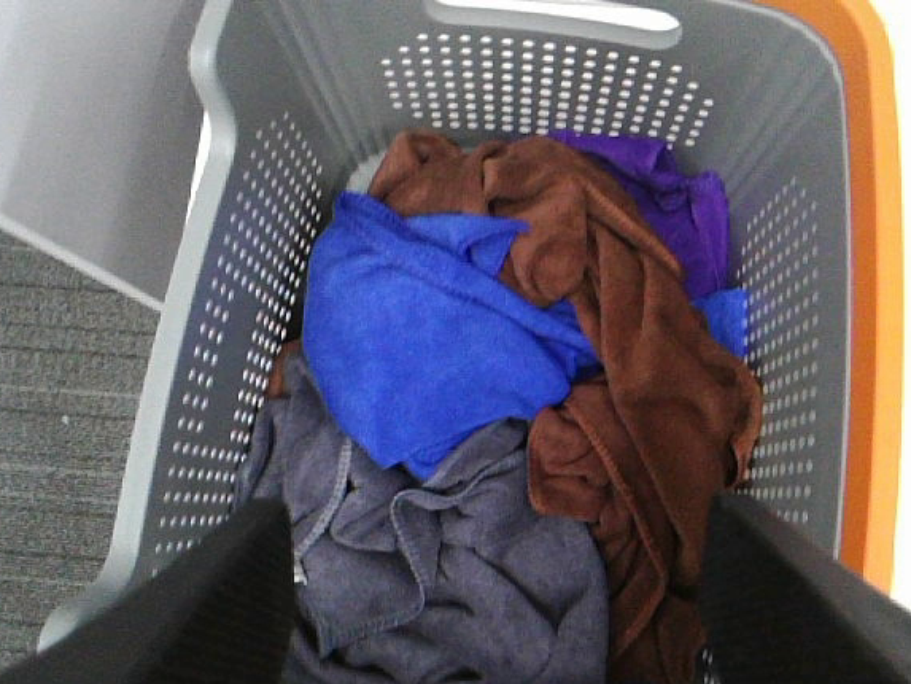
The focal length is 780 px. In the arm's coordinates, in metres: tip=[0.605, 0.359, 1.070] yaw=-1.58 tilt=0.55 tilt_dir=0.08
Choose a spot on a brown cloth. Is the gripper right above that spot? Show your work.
Brown cloth: at (633, 457)
Where the gripper would land: (510, 510)
Error right in the picture ≈ 0.059 m
Error up in the picture ≈ 0.026 m
Picture right, in the arm's axes = (cos(yaw), sin(yaw)) = (cos(-1.58), sin(-1.58)) = (-0.009, -1.000)
Picture up, in the arm's axes = (-sin(yaw), cos(yaw)) = (1.000, -0.009)
Move = error right × picture right + error up × picture up = 0.059 × (-0.009, -1.000) + 0.026 × (1.000, -0.009) = (0.025, -0.059) m
New position = tip + move = (0.605, 0.359) + (0.025, -0.059) = (0.630, 0.300) m
Length of the move = √(0.025² + (-0.059)²) = 0.064 m
Lined up (within 0.02 m)? 0.064 ≥ 0.02, so no
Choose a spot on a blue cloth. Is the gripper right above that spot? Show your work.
Blue cloth: at (425, 350)
Where the gripper would land: (510, 510)
Error right in the picture ≈ -0.045 m
Error up in the picture ≈ 0.079 m
Picture right, in the arm's axes = (cos(yaw), sin(yaw)) = (cos(-1.58), sin(-1.58)) = (-0.009, -1.000)
Picture up, in the arm's axes = (-sin(yaw), cos(yaw)) = (1.000, -0.009)
Move = error right × picture right + error up × picture up = -0.045 × (-0.009, -1.000) + 0.079 × (1.000, -0.009) = (0.079, 0.044) m
New position = tip + move = (0.605, 0.359) + (0.079, 0.044) = (0.684, 0.403) m
Length of the move = √(0.079² + 0.044²) = 0.090 m
Lined up (within 0.02 m)? 0.090 ≥ 0.02, so no
